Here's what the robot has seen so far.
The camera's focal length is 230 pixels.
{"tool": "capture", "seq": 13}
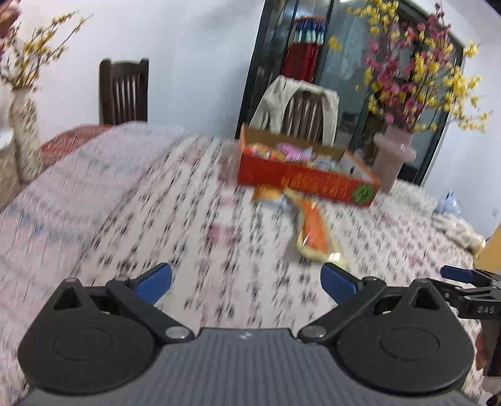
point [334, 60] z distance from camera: 1957mm
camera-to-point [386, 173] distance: 612mm
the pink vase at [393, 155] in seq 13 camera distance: 579mm
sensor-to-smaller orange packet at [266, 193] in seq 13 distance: 441mm
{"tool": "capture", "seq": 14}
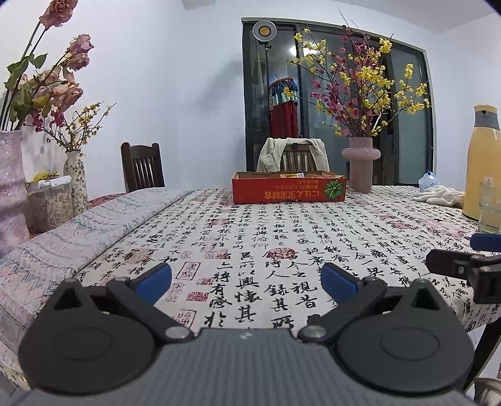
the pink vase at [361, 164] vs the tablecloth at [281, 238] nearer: the tablecloth
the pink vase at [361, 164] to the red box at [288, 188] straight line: 331mm
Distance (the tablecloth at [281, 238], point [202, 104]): 1971mm
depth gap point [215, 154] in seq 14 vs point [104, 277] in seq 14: 1860mm
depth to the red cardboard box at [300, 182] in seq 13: 467mm
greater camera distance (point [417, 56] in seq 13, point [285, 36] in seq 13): point [285, 36] in seq 13
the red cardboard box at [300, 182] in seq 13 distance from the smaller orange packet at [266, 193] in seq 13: 81mm
